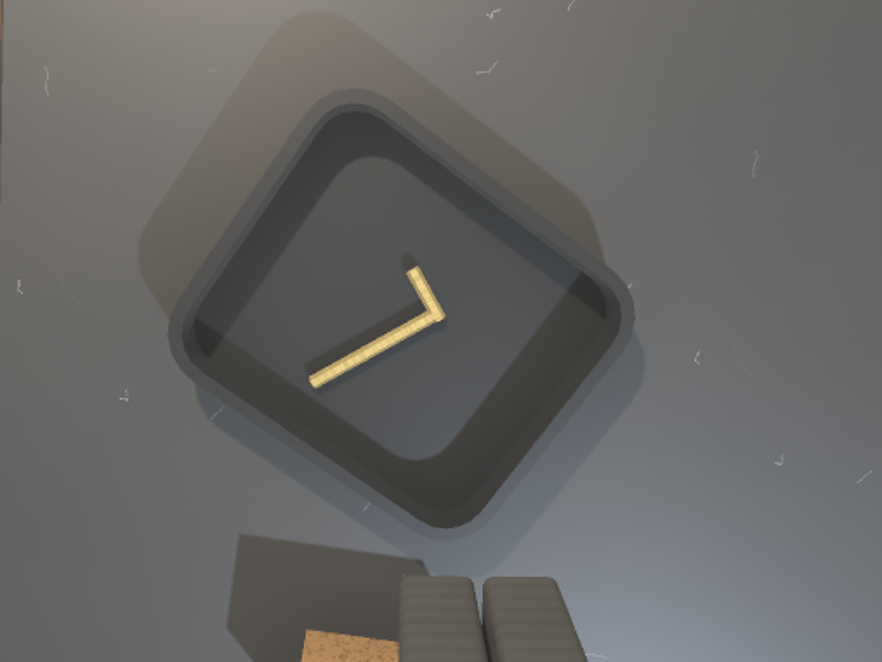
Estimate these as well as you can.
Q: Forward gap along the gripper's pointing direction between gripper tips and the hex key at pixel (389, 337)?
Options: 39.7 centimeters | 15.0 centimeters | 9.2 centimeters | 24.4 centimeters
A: 24.4 centimeters
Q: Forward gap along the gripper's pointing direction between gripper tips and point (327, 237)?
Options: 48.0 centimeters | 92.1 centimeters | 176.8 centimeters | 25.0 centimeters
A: 25.0 centimeters
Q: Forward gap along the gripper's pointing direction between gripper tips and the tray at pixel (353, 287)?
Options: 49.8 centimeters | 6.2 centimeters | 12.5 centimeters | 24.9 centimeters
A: 24.9 centimeters
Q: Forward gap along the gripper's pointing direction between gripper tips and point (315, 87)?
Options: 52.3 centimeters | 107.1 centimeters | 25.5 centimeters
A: 25.5 centimeters
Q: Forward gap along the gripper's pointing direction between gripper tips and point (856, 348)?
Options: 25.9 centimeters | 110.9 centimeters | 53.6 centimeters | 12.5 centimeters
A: 25.9 centimeters
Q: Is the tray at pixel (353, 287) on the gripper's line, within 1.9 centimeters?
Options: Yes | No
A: No
